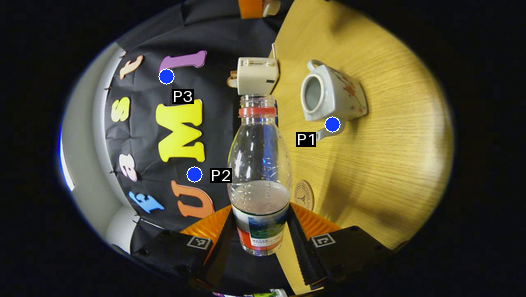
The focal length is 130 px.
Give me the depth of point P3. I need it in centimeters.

I'd estimate 46.1 cm.

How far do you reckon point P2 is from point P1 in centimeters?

Somewhere around 66.5 cm.

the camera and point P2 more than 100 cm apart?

no

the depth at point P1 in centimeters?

Looks like 12.1 cm.

